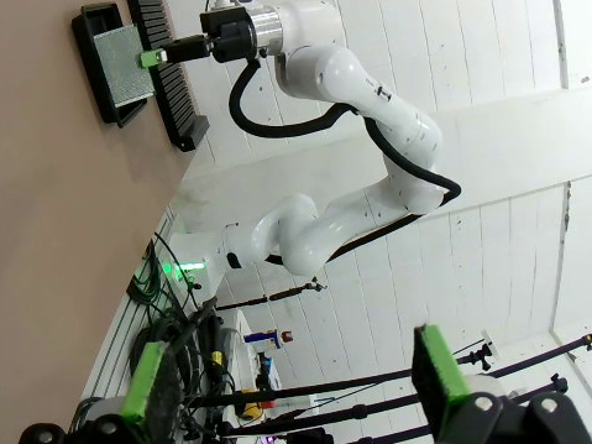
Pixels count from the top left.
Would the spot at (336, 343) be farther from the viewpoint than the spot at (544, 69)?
Yes

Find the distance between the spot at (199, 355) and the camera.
~3.7 feet

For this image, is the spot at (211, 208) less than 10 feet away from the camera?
Yes

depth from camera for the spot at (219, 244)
~3.7 feet

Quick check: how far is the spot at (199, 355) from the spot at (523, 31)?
~6.6 feet

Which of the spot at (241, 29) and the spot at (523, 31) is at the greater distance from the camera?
The spot at (523, 31)

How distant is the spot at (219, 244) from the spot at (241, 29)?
~2.0 feet

